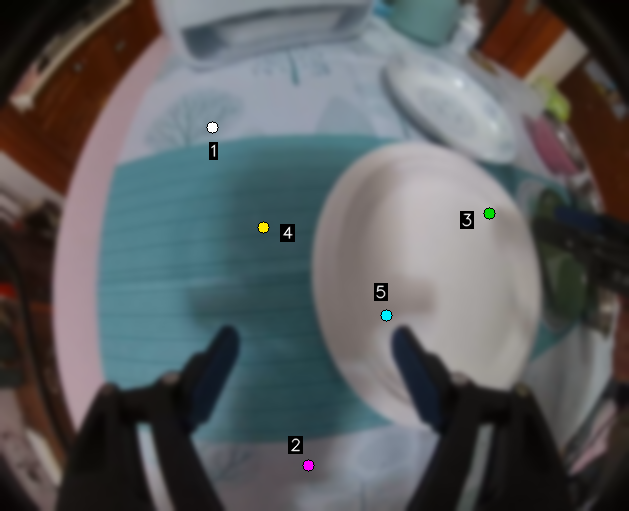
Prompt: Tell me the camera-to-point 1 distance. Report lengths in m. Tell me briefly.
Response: 0.172 m from the camera.

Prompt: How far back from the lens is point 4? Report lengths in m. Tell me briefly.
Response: Its depth is about 0.160 m.

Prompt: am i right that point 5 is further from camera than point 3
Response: no

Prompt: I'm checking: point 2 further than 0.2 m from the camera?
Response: no

